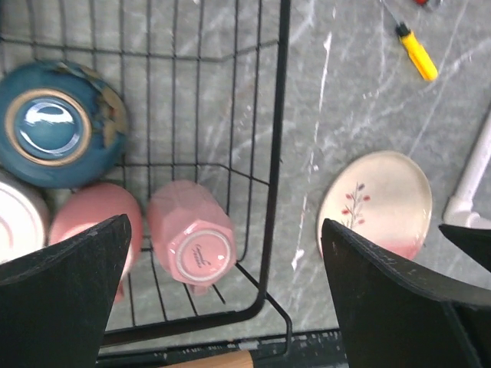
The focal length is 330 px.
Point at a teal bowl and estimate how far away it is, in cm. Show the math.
Pixel: (55, 114)
Edge pixels: (56, 60), (56, 188)
Size in the image = 188 - 60 = 128 px
Actual size ≈ 10.8 cm
Distance = focal length · actual size / size in the image = 330 · 10.8 / 128 = 27.8 cm
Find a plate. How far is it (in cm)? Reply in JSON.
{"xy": [378, 197], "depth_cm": 49.7}
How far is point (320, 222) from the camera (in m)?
0.474
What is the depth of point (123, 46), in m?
0.350
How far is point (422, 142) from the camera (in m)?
0.515
